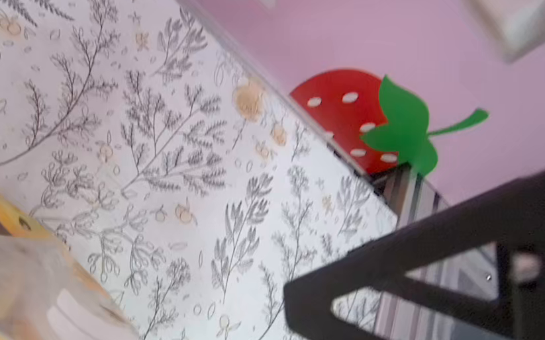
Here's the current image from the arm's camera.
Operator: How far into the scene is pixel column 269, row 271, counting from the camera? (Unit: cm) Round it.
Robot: Roughly 33 centimetres
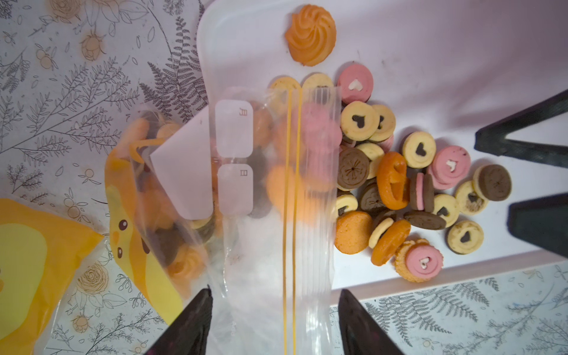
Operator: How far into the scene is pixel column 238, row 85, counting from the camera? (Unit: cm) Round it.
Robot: Roughly 18 centimetres
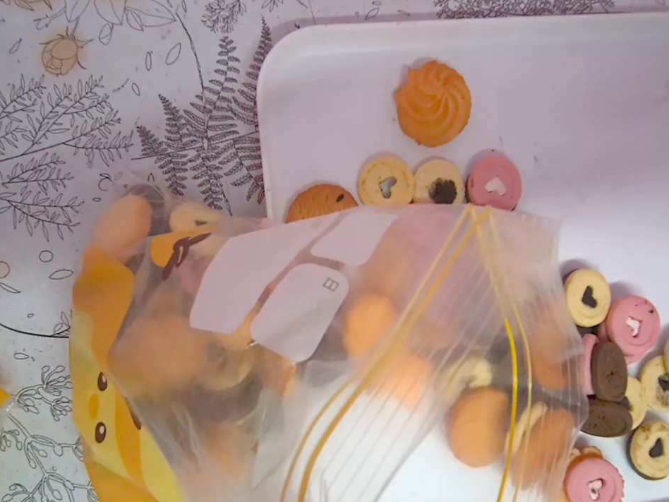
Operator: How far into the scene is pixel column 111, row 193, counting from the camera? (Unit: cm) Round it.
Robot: Roughly 25 centimetres
